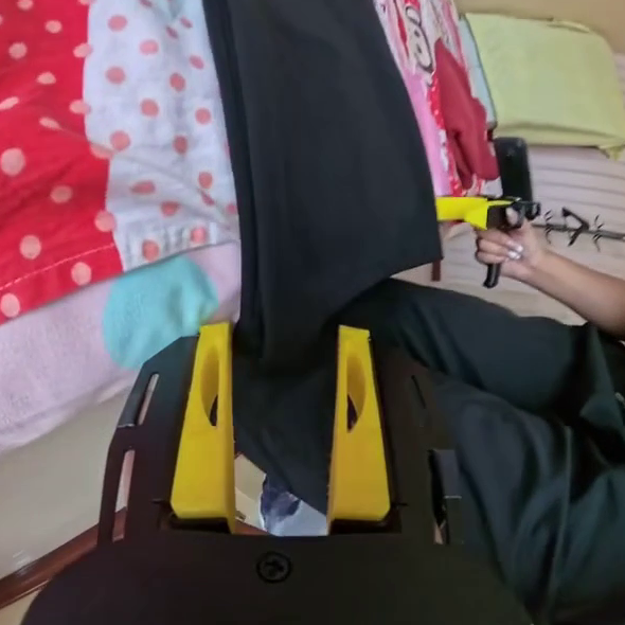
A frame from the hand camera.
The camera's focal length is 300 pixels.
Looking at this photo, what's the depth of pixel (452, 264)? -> 2512 millimetres
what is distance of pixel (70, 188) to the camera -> 70 millimetres
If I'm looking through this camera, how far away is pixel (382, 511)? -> 59 millimetres
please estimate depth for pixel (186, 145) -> 103 millimetres
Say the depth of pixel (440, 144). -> 417 millimetres
